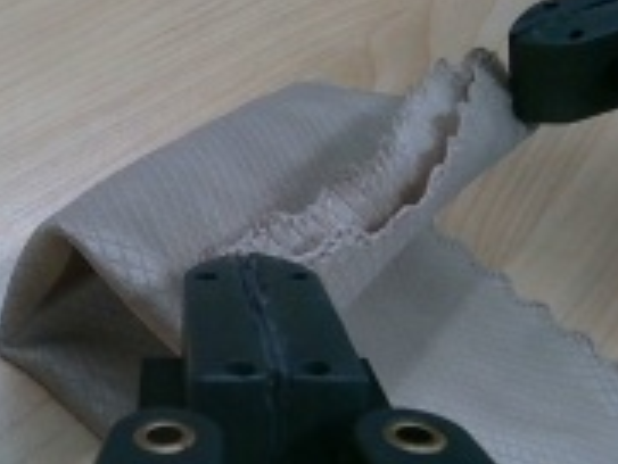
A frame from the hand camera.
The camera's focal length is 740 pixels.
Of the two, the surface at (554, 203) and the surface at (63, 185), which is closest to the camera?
The surface at (63, 185)

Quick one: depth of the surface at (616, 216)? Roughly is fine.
Roughly 27 cm

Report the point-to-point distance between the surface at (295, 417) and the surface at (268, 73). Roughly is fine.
Roughly 18 cm

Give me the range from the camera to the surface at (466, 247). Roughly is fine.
Roughly 23 cm

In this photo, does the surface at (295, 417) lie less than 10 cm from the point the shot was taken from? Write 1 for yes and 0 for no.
1

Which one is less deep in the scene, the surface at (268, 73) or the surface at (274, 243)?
The surface at (274, 243)

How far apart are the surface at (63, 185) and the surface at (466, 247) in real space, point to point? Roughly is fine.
Roughly 12 cm

